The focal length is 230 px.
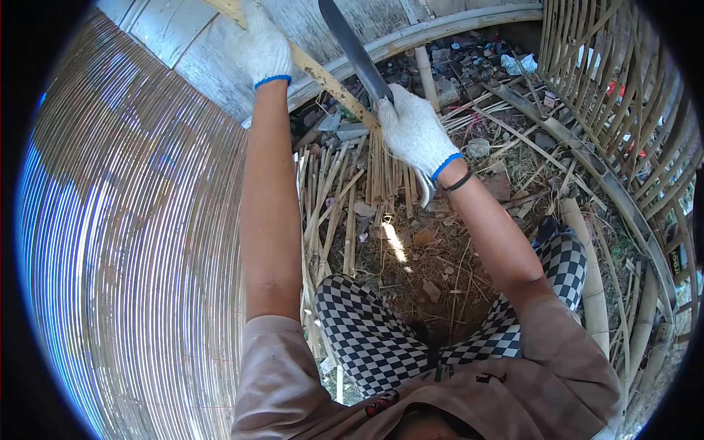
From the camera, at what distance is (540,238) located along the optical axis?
52.3cm

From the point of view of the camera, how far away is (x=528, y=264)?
10.45 inches

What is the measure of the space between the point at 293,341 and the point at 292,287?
7.3cm

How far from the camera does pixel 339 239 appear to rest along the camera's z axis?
992 mm

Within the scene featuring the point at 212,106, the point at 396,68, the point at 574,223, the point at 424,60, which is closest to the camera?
the point at 574,223

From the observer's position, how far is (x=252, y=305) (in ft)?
0.786

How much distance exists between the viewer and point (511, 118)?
882 millimetres

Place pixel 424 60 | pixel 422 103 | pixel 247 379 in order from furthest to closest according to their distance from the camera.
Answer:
pixel 424 60 → pixel 422 103 → pixel 247 379

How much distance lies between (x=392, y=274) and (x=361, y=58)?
70.7 centimetres

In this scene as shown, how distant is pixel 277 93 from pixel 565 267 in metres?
0.521

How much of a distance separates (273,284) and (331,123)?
1360 millimetres

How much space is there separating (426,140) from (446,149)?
2.9 centimetres

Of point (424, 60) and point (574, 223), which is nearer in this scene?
point (574, 223)

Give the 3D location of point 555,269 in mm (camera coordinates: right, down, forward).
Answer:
(339, 93, 292)

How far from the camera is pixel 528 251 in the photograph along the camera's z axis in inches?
10.53

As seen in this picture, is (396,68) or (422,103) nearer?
(422,103)

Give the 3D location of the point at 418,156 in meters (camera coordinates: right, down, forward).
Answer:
(0.063, -0.075, 0.265)

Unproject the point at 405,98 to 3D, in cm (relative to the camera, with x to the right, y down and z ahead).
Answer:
(5.1, -15.6, 26.3)

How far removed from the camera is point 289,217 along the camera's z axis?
0.266 meters

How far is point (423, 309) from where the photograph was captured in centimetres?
72.1

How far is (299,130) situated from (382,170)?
1034 millimetres

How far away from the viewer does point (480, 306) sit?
2.105 feet

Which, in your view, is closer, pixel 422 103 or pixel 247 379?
pixel 247 379
